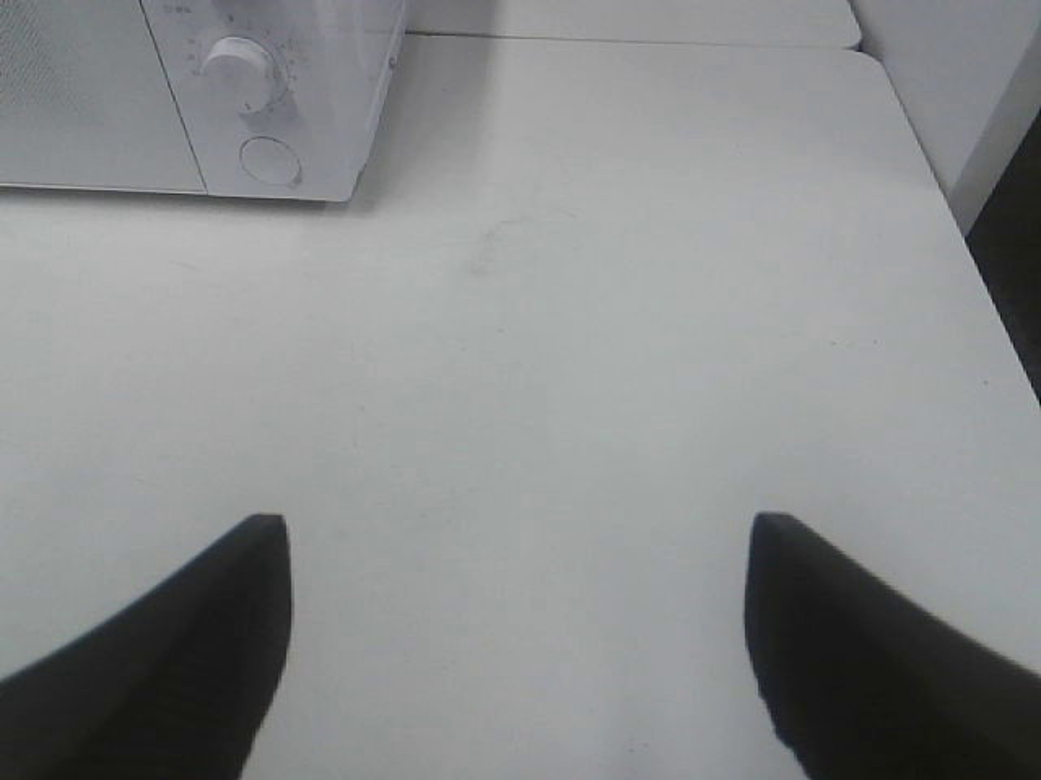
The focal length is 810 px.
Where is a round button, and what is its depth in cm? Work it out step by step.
Pixel: (269, 161)
Edges: (242, 157), (300, 164)
Span in the image = sqrt((300 - 242)^2 + (164 - 157)^2) = 58 px
Real span ≈ 3.5 cm
Depth = focal length * real span / span in the image = 810 * 3.5 / 58 = 48.9 cm
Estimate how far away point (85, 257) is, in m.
0.507
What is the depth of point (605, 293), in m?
0.492
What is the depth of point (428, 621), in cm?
36.2
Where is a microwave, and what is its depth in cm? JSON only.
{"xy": [239, 98], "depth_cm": 44.8}
